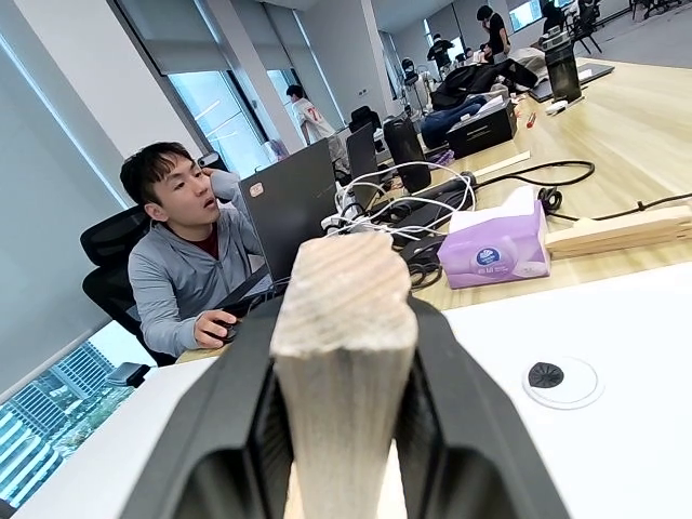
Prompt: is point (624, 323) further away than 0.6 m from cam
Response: No.

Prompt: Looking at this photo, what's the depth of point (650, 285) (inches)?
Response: 12.1 in.

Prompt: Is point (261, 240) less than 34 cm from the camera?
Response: No.

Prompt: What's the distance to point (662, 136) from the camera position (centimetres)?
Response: 55.4 cm.

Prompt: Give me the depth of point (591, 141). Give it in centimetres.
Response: 68.0 cm.

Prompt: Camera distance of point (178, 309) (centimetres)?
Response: 100.8 cm.

